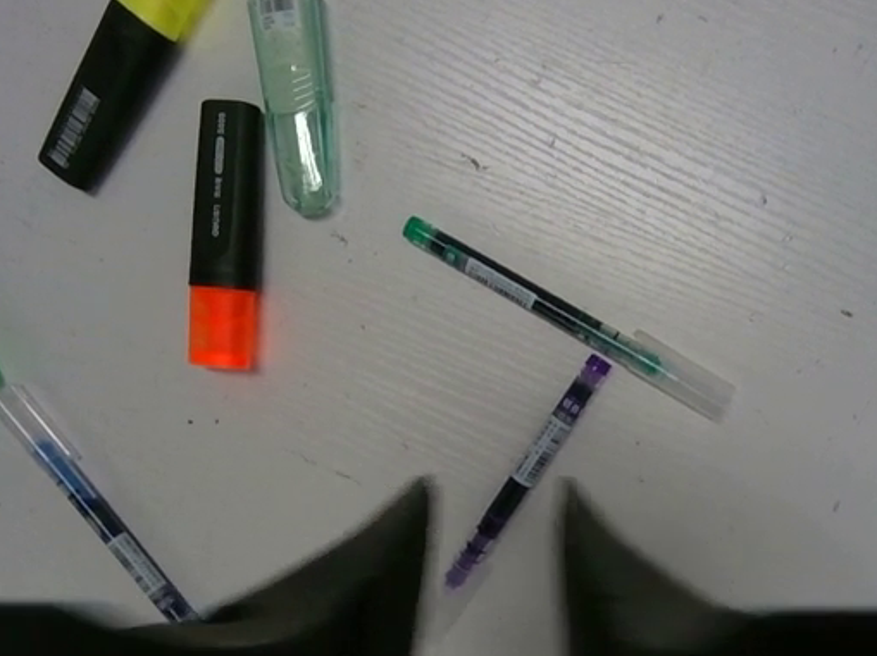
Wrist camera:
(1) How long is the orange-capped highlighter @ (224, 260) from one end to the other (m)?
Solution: about 0.105 metres
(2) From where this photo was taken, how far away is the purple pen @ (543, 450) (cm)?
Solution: about 26.6 centimetres
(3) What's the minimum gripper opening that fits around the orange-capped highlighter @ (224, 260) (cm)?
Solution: about 2.6 centimetres
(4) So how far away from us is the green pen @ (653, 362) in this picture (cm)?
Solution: about 25.9 centimetres
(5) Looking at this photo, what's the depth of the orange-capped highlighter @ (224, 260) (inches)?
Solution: about 10.5 inches
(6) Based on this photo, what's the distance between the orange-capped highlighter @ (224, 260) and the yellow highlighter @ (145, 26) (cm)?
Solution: about 9.3 centimetres
